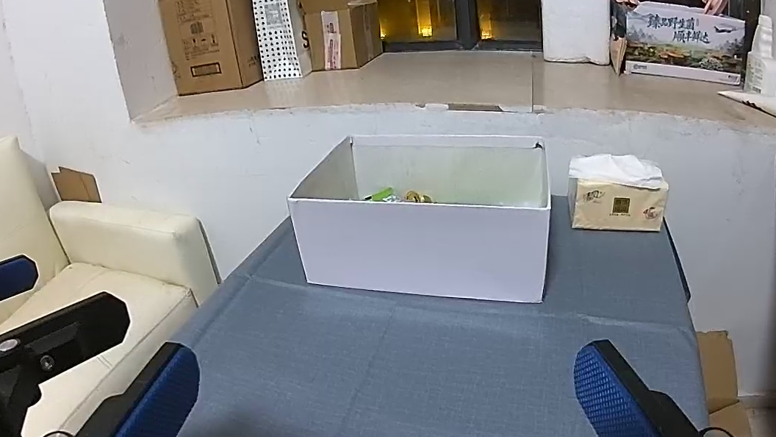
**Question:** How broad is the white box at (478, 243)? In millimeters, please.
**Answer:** About 280 mm

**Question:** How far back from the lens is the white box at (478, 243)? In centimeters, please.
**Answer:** About 45.7 cm

